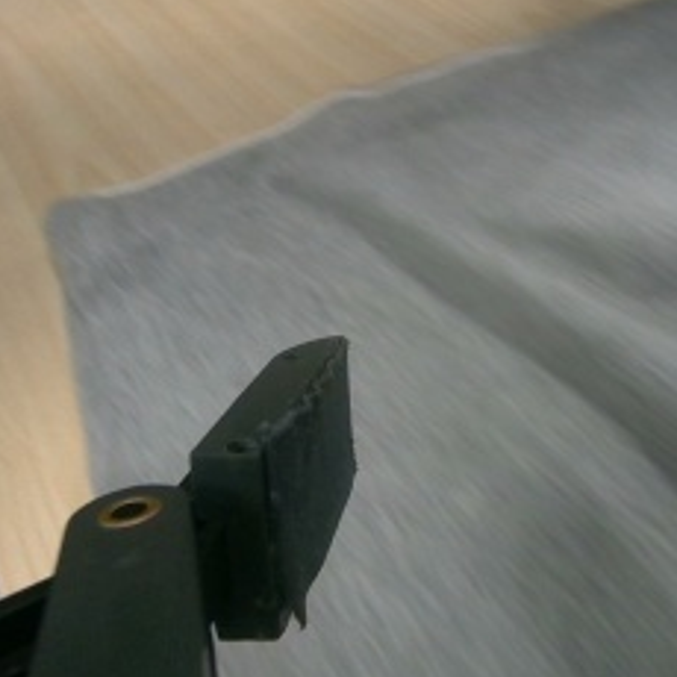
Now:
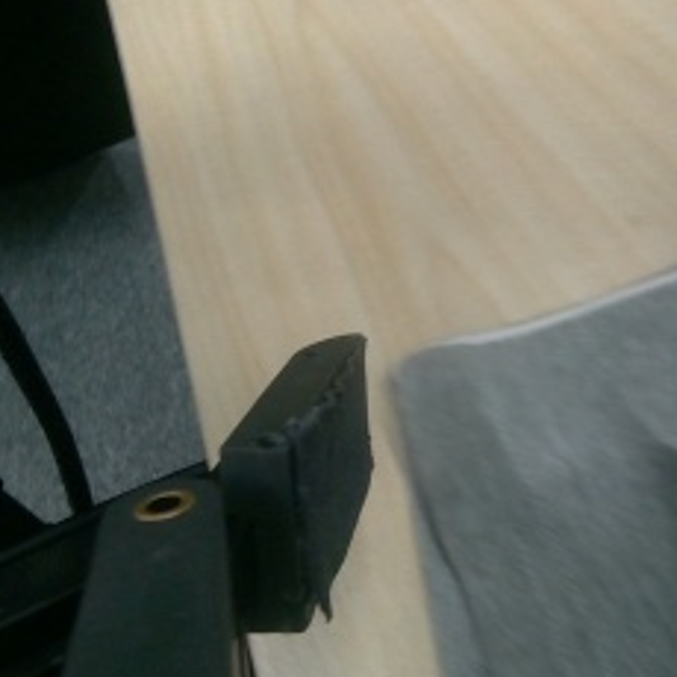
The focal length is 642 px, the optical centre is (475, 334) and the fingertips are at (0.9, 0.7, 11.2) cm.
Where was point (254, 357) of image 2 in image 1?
out of view
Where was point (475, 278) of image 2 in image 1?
[107, 175]
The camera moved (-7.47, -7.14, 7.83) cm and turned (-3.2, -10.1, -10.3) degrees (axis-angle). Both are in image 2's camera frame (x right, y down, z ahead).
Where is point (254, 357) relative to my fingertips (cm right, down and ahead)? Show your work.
Same point in image 1: out of view, so can't triangulate
Estimated depth: about 15.8 cm
Right of the camera = (x - centre x) * depth / focal length = (254 - 475) * 15.8 / 642 = -5.4 cm
Down from the camera = (y - centre y) * depth / focal length = (357 - 334) * 15.8 / 642 = 0.6 cm
Offset = (right, down, depth) - fingertips = (-5.4, 0.6, 15.8) - (0.9, 0.7, 11.2) = (-6.3, -0.1, 4.6) cm
Between the fingers? no
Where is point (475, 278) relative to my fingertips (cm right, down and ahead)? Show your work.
Same point in image 1: (107, 175)
Lens distortion: small
Corrected for the turn = (107, 175) rotated by (3.2, 10.1, 10.3) degrees = (274, 100)
Shift in x = 274 - 475 = -201 px
Pixels from centre = 274 - 475 = -201 px
Depth = (focal length * move right - pixels from centre * move ahead) / shift = (642 * (-7.47) - (-201) * 7.83) / (-201) = (-4795.74 - (-1573.83)) / (-201) = -3221.91 / (-201) = 16.0 cm
Right of the camera = (x - centre x) * depth / focal length = (475 - 475) * 16.0 / 642 = 0.0 cm
Down from the camera = (y - centre y) * depth / focal length = (278 - 334) * 16.0 / 642 = -1.4 cm
Offset = (right, down, depth) - fingertips = (0.0, -1.4, 16.0) - (0.9, 0.7, 11.2) = (-0.9, -2.1, 4.8) cm
Between the fingers? no
